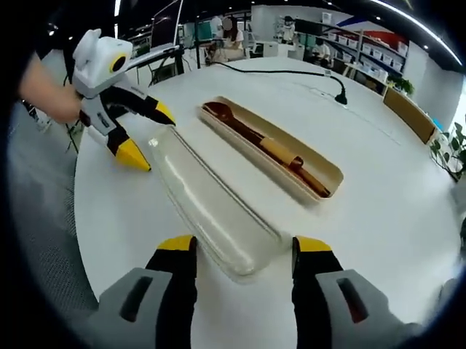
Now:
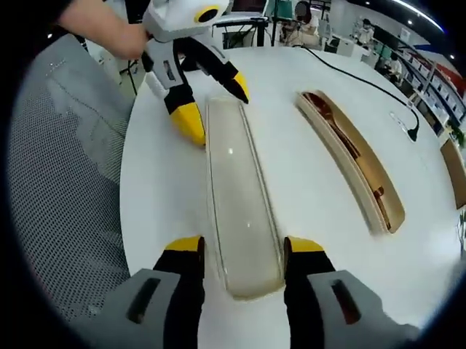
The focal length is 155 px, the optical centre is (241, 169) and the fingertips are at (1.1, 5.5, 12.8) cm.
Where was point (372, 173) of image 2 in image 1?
[285, 148]
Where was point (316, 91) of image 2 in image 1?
[216, 99]
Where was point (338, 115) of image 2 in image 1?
[238, 110]
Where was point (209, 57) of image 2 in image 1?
[131, 98]
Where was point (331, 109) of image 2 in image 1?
[231, 108]
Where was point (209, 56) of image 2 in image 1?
[131, 97]
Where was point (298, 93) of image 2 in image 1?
[199, 107]
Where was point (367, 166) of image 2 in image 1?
[277, 143]
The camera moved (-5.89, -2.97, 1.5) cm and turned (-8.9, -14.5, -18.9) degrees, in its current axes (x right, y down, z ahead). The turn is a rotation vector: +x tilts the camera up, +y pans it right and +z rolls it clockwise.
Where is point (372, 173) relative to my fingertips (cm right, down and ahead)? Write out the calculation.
Same point in image 1: (285, 148)
Lens distortion: too large to triangulate
Estimated depth ≈ 13.6 cm
Right of the camera ≈ 15.8 cm
Down from the camera ≈ 0.5 cm
From the fingertips = (right, down, depth) − fingertips = (15.8, 0.5, 13.6) − (1.1, 5.5, 12.8) = (14.7, -5.0, 0.8) cm
Would closing now pinch that exact spot? no
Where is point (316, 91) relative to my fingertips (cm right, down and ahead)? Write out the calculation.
Same point in image 1: (216, 99)
Lens distortion: too large to triangulate
Estimated depth ≈ 21.4 cm
Right of the camera ≈ 12.6 cm
Down from the camera ≈ -13.0 cm
From the fingertips = (right, down, depth) − fingertips = (12.6, -13.0, 21.4) − (1.1, 5.5, 12.8) = (11.5, -18.5, 8.6) cm
Would closing now pinch that exact spot? no
